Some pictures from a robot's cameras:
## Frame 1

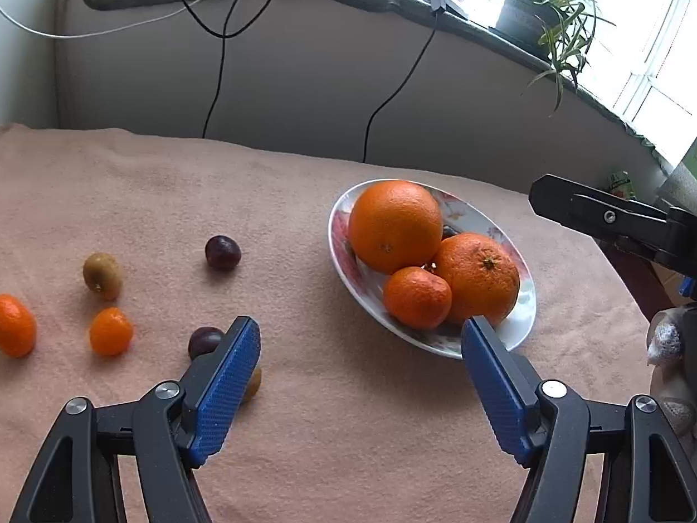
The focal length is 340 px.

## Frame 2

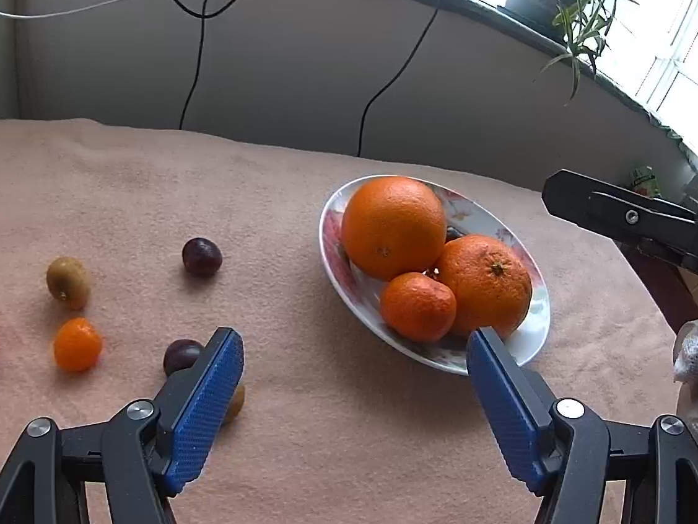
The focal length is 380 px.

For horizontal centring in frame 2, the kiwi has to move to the right.
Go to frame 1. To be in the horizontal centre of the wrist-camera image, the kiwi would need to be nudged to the right.
